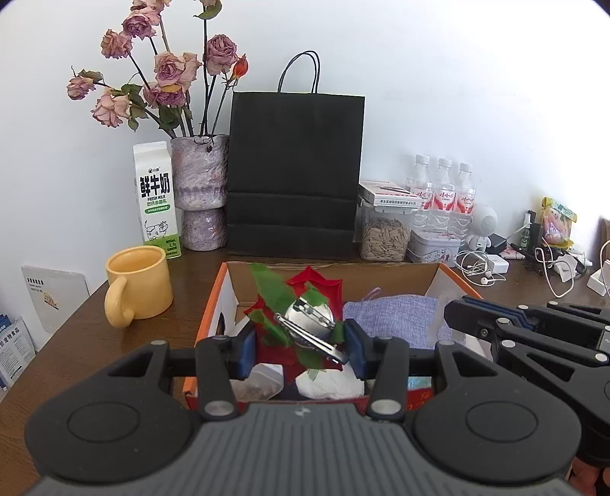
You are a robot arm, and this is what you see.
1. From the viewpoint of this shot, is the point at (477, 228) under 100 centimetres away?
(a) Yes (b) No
a
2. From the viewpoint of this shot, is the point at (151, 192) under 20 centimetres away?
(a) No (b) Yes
a
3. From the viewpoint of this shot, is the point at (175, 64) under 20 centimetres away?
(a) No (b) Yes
a
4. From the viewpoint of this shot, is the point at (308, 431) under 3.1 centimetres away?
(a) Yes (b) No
b
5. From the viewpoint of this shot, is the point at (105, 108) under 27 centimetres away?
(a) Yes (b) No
b
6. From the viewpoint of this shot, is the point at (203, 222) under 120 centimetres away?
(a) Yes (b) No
a
